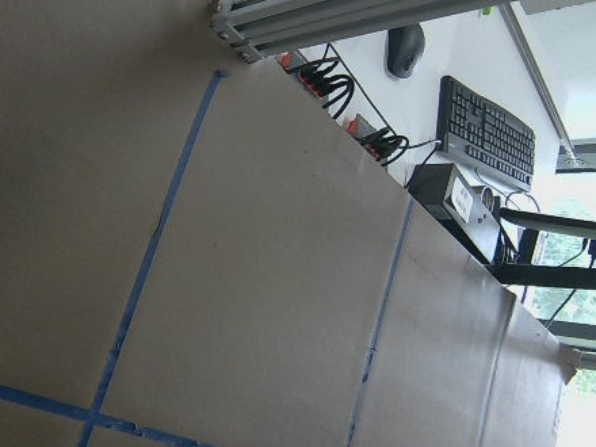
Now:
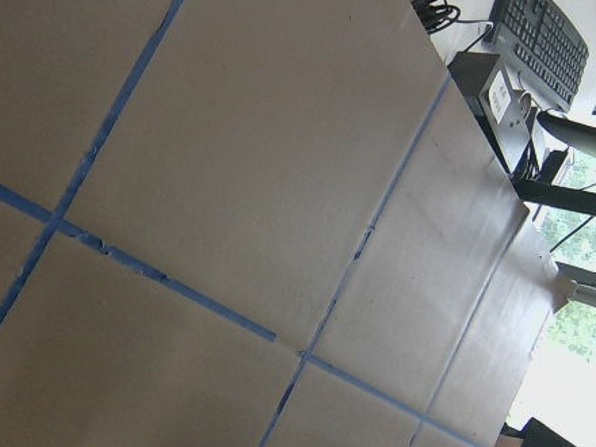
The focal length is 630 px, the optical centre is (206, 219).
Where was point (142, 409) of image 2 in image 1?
out of view
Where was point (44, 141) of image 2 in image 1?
[73, 350]
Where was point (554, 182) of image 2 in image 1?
[533, 261]
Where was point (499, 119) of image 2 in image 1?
[466, 219]
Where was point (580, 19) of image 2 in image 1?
[518, 107]
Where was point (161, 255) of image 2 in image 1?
[188, 424]
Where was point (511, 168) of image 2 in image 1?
[489, 258]
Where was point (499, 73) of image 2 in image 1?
[456, 179]
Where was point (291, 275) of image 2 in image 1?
[309, 412]
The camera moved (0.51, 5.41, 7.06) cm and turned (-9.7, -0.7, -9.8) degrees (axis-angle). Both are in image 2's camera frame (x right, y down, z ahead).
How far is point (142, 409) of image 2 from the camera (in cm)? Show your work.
Same point in image 1: out of view, so can't triangulate
Estimated depth: about 58.1 cm
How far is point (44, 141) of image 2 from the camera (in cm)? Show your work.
Same point in image 1: (73, 350)
Lens distortion: small
Corrected for the turn = (73, 350) rotated by (9.7, 0.7, 9.8) degrees = (72, 219)
Disparity in y = 219 - 141 = 78 px
Pixels from centre = 219 - 219 = 0 px
Depth = (focal length * move down - pixels from centre * move ahead) / disparity = (630 * 5.41 - 0 * 7.06) / 78 = (3408.3 - 0) / 78 = 3408.3 / 78 = 43.7 cm
